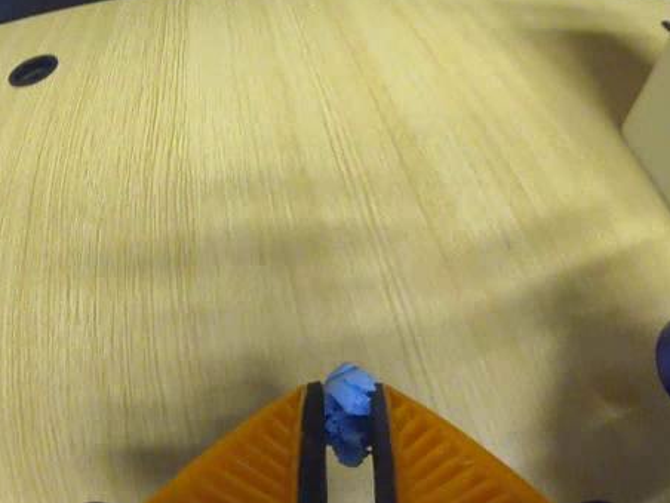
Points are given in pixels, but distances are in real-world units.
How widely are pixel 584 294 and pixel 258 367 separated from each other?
202 mm

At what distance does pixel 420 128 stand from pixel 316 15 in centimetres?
19.5

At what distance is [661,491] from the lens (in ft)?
0.666

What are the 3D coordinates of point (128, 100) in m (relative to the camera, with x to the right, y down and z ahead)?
(-0.170, -0.134, 0.341)

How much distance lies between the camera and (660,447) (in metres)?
0.217

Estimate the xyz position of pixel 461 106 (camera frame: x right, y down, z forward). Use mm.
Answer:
(102, -130, 354)

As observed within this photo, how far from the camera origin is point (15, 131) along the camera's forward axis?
1.042 ft

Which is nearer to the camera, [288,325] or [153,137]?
[288,325]

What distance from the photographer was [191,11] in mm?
410

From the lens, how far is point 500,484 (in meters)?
0.097

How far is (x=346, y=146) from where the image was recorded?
12.77 inches

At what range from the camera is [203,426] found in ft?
0.742

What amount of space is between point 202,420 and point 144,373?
4.3cm

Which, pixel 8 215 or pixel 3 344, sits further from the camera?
pixel 8 215

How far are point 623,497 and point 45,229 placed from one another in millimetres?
407

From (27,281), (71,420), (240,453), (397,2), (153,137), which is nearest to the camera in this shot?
(240,453)

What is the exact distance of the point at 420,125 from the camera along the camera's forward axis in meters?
0.340
